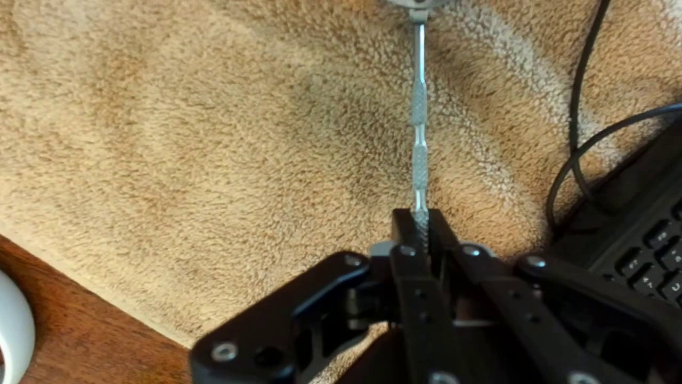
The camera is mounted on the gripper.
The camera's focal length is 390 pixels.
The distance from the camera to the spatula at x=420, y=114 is 16.2 cm.
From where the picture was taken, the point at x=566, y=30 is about 18.2 cm away.
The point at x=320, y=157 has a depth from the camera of 19.0 cm.
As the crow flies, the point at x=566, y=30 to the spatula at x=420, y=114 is 8.6 cm.
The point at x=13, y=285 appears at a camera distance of 19.3 cm.
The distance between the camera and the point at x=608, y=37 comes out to 18.6 cm.
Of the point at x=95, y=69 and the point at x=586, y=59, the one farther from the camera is the point at x=586, y=59.
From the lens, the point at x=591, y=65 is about 19.0 cm away.
